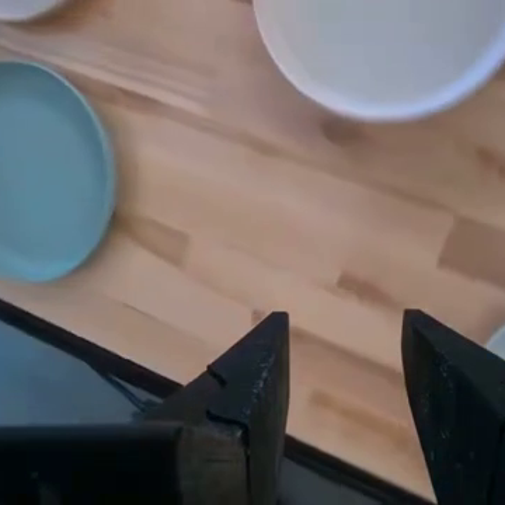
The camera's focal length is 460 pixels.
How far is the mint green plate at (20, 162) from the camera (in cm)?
40.3
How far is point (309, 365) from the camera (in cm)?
37.7
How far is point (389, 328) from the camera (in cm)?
35.6
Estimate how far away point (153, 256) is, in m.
0.394
